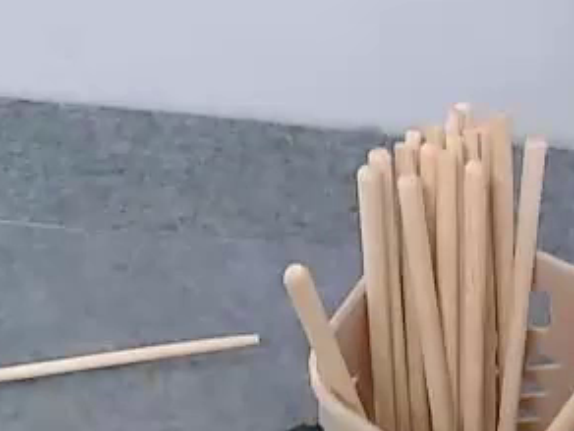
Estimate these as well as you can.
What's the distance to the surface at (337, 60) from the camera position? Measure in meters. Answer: Approx. 0.47 m.
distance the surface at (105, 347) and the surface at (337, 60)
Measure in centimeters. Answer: Approx. 19 cm.
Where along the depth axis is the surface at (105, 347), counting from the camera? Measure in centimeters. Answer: Approx. 39 cm.
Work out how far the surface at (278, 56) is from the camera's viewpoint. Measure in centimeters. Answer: Approx. 47 cm.
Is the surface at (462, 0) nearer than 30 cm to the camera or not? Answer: Nope.
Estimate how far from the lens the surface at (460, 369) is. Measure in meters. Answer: Approx. 0.24 m.
